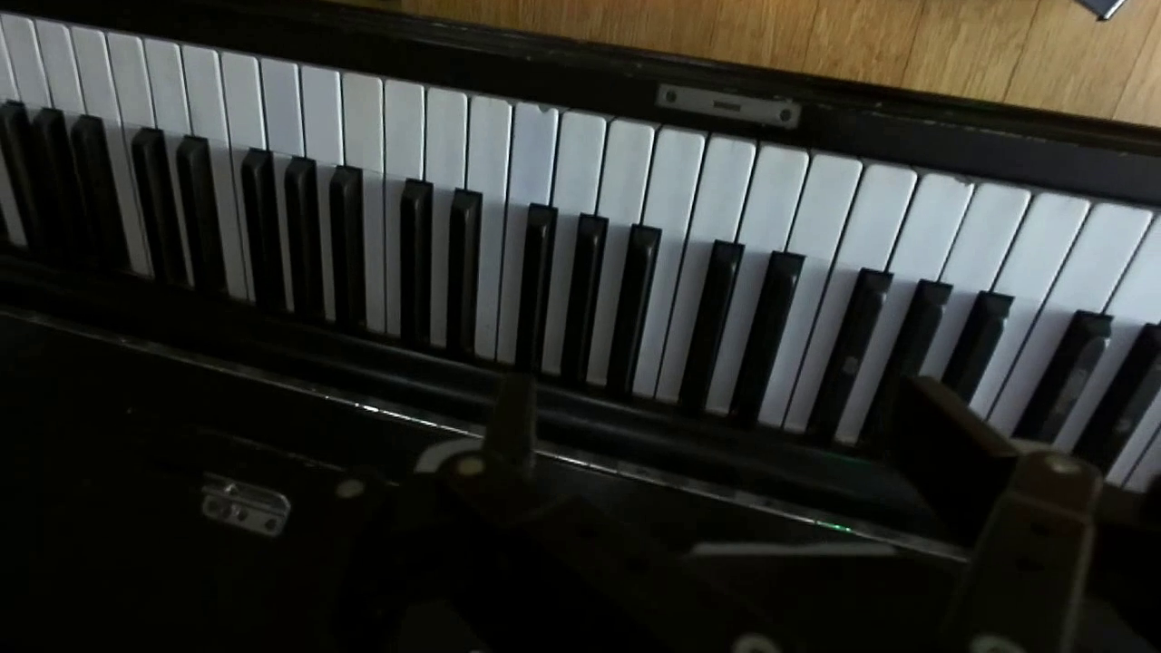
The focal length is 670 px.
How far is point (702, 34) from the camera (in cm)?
95.0
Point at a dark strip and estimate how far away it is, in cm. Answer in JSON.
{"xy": [426, 380], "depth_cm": 37.5}
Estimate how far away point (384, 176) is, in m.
0.356
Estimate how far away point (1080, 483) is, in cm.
11.0
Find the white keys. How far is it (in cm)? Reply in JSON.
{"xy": [626, 163], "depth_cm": 32.1}
